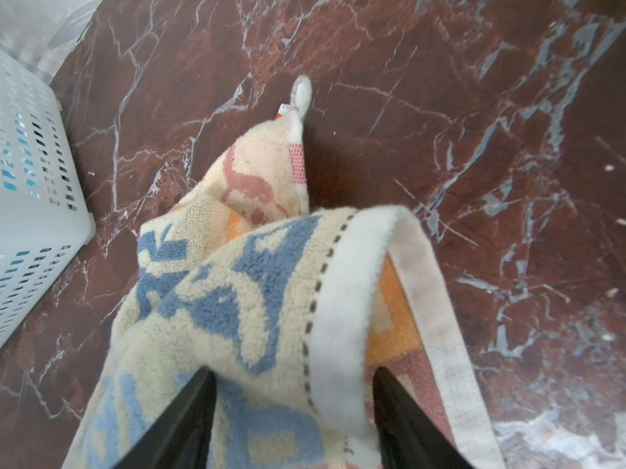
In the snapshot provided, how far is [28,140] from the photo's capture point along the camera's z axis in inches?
7.84

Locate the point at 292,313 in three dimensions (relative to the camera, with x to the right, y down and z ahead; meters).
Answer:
(-0.006, 0.019, 0.069)

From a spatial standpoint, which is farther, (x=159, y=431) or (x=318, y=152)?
(x=318, y=152)

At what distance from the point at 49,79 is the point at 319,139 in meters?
0.404

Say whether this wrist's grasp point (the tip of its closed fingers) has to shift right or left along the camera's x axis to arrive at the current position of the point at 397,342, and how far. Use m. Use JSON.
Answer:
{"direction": "right", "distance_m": 0.041}

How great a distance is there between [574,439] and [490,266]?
6.0 cm

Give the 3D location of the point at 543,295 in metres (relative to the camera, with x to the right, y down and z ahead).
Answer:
(0.087, 0.022, 0.107)

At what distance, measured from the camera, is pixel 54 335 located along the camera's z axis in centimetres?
23.7

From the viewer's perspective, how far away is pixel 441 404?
0.110 m

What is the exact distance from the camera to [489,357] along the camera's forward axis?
112 millimetres

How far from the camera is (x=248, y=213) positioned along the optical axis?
131 millimetres

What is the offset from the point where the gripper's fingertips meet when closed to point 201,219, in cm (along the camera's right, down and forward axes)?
(-4.7, -5.8, 3.1)

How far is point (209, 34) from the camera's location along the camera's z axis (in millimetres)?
191

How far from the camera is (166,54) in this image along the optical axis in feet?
0.683

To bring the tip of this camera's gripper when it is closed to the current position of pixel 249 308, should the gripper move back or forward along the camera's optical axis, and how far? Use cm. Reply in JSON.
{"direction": "back", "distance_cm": 1.8}

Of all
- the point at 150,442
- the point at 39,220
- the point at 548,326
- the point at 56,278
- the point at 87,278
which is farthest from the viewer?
the point at 56,278

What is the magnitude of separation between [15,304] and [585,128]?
40.0 cm

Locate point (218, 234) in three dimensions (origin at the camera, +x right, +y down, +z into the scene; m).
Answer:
(-0.047, 0.000, 0.125)

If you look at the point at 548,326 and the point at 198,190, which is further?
the point at 198,190

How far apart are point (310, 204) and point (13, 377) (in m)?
0.380

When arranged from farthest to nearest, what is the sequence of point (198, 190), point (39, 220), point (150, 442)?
point (39, 220)
point (198, 190)
point (150, 442)

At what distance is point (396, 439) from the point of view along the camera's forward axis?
0.213 feet

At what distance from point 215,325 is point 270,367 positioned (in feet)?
0.073

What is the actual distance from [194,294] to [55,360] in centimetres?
27.0

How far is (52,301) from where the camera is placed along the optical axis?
0.245m

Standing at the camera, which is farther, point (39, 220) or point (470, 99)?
point (39, 220)

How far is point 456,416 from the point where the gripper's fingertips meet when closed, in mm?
69
